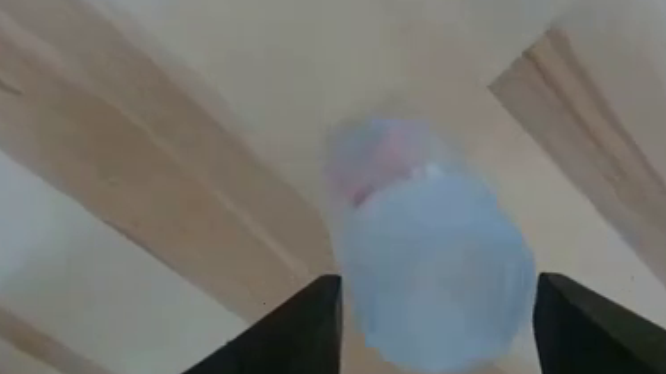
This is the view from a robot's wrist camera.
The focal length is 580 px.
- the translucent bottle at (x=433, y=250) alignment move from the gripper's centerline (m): 0.001 to the left / 0.008 up
